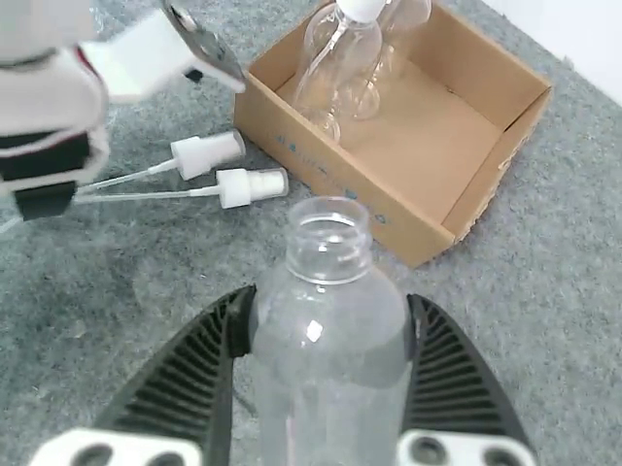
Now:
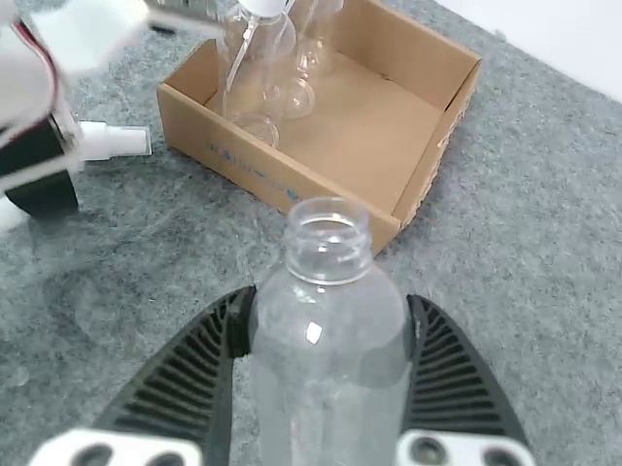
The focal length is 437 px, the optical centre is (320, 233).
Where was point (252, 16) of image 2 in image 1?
[345, 18]
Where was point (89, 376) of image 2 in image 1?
[140, 338]
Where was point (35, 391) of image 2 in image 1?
[89, 345]
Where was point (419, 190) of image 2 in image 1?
[474, 208]
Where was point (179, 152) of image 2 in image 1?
[244, 137]
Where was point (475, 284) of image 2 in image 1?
[512, 307]
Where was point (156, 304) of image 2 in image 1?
[207, 280]
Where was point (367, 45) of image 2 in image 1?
[438, 55]
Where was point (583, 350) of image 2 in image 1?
[608, 388]
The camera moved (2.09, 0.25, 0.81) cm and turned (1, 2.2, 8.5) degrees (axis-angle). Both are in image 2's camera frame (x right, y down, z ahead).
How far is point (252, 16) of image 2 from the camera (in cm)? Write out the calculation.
Match in image 1: (345, 18)
Lens distortion: small
Without the rotation = (345, 18) rotated by (-1, -2.2, -8.5) degrees = (297, 27)
Parallax in x = 297 − 252 = 45 px
Pixels from centre = 297 − 320 = -23 px
Depth = (focal length × move right − pixels from centre × move ahead) ÷ parallax = (437 × 2.09 − (-23) × 0.81) ÷ 45 = (913.33 − (-18.63)) ÷ 45 = 931.96 ÷ 45 = 20.7 cm
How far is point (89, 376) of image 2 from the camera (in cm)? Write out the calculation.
Match in image 1: (140, 338)
Lens distortion: small
Without the rotation = (140, 338) rotated by (-1, -2.2, -8.5) degrees = (138, 375)
Parallax in x = 138 − 89 = 49 px
Pixels from centre = 138 − 320 = -182 px
Depth = (focal length × move right − pixels from centre × move ahead) ÷ parallax = (437 × 2.09 − (-182) × 0.81) ÷ 49 = (913.33 − (-147.42)) ÷ 49 = 1060.75 ÷ 49 = 21.6 cm
